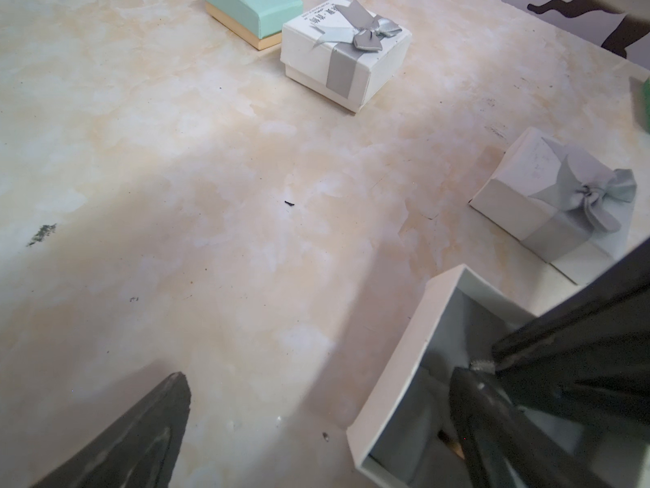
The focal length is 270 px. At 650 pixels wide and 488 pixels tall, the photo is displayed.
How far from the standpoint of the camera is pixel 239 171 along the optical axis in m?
0.166

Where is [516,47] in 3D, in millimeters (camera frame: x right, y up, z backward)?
(229, 221, -325)

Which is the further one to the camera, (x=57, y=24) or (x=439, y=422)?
(x=57, y=24)

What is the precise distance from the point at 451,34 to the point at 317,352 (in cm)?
36.5

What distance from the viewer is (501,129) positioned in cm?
23.6

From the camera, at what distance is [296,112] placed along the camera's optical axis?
20.2 centimetres

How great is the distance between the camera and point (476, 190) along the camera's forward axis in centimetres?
19.4

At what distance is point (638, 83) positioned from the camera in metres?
0.329

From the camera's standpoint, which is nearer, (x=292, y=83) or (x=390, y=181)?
(x=390, y=181)

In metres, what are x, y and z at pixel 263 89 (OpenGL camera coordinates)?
(-0.048, 0.114, -0.209)

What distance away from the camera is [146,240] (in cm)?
13.5

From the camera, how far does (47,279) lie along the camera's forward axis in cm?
11.9

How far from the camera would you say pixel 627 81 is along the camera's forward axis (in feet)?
1.075

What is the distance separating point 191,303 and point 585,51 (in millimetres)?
525

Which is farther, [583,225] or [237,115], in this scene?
[237,115]

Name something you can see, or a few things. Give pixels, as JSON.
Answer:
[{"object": "open box", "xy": [399, 358]}]

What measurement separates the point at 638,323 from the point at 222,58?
0.274m

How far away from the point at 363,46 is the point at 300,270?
0.493 ft
